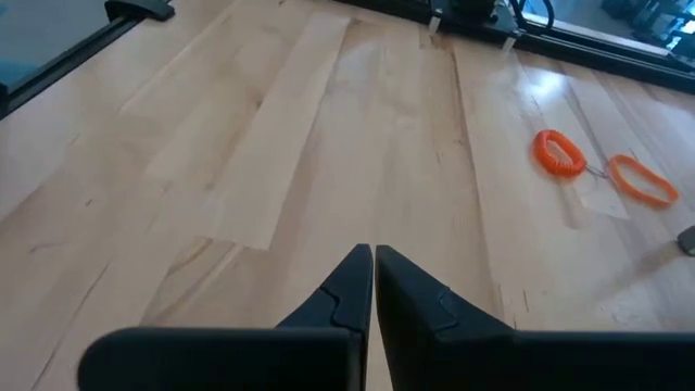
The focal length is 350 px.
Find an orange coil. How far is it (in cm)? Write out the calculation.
Position in the image: (563, 168)
Endpoints: (537, 134), (577, 174)
Apparent size = √((577 − 537)² + (174 − 134)²) = 57 px
Physical size ≈ 5.2 cm
Depth = focal length × physical size ÷ apparent size = 350 × 5.2 ÷ 57 = 31.9 cm
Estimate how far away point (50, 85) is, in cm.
26.2
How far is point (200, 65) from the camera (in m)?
0.317
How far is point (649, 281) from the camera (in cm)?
24.4
